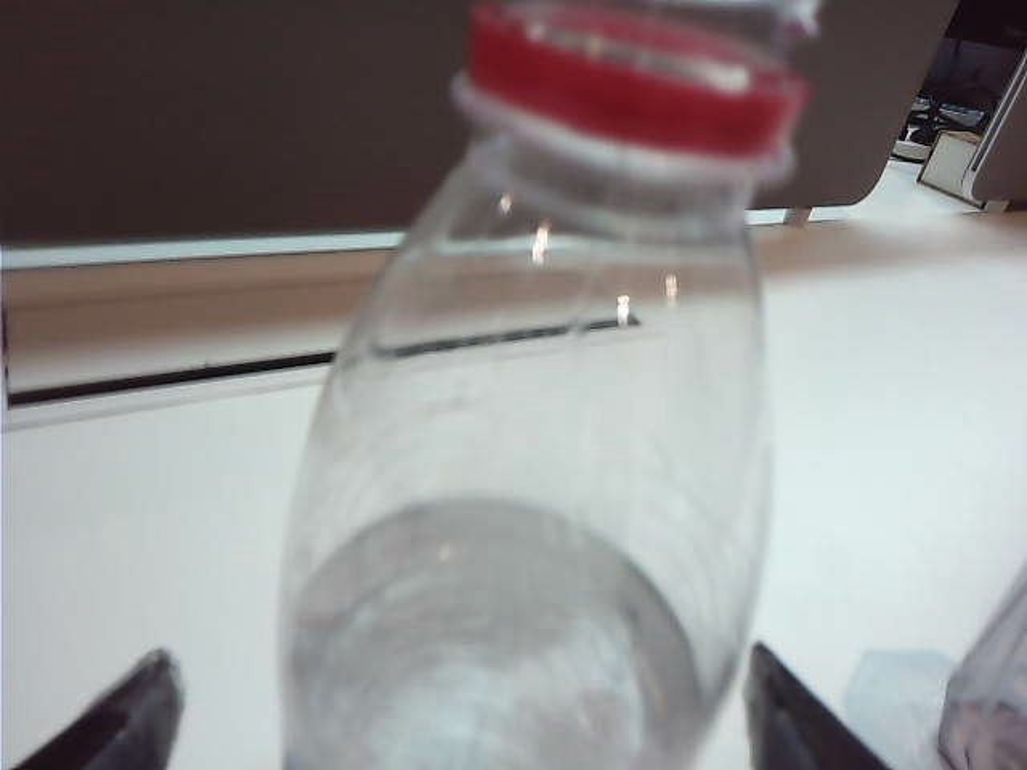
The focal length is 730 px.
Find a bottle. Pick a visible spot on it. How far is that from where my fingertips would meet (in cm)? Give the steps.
Where the fingertips would meet: at (455, 678), depth ≈ 9.5 cm
Bottle: at (525, 544), depth ≈ 31.5 cm
Ahead = object depth - fingertip depth = 31.5 - 9.5 = 22.0 cm
Right of the fingertips ≈ 0.9 cm
Down from the fingertips ≈ 3.0 cm
Distance = √(ahead² + right² + down²) = √(22.0² + 0.9² + 3.0²) = 22.2 cm
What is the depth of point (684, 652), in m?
0.284
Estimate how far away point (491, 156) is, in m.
0.545
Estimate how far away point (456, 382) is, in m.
0.411
